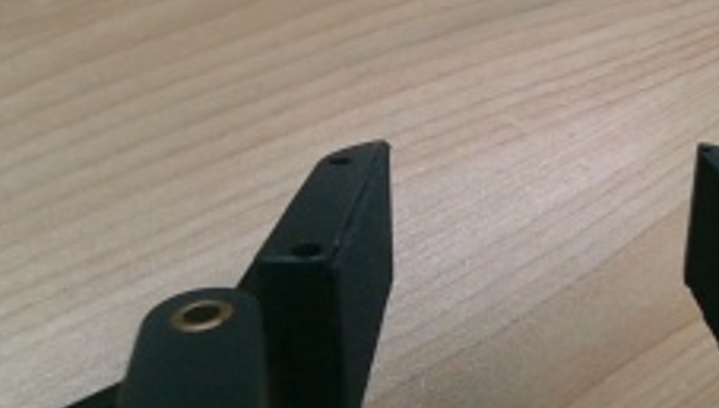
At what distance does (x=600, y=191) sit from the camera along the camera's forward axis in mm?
161

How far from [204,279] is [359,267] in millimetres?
71

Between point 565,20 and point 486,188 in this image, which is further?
point 565,20

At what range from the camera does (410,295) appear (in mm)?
147

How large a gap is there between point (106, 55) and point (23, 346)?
7.4 cm

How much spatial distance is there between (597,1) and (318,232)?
0.154 meters

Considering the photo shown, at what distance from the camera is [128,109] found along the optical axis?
17.1cm

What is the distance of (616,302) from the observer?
5.76 inches

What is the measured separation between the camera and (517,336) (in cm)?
14.2

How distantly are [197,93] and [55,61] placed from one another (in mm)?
35

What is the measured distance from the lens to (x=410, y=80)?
179 millimetres

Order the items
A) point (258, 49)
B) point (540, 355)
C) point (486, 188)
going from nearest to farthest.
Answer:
point (540, 355) < point (486, 188) < point (258, 49)

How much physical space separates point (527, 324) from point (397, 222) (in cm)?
3.7

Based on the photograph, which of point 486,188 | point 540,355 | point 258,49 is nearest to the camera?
point 540,355

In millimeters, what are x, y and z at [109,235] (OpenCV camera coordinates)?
(-51, 6, 154)

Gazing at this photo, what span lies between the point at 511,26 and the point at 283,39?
63 millimetres

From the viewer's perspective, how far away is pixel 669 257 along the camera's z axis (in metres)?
0.152

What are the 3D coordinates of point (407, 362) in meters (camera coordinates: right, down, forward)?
(0.010, 0.031, 0.140)

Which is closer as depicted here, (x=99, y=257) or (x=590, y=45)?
(x=99, y=257)

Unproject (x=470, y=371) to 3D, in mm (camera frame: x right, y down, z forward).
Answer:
(23, 34, 139)

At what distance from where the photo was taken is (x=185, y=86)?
0.576 ft

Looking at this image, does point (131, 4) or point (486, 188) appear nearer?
point (486, 188)

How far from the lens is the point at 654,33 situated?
0.191 m
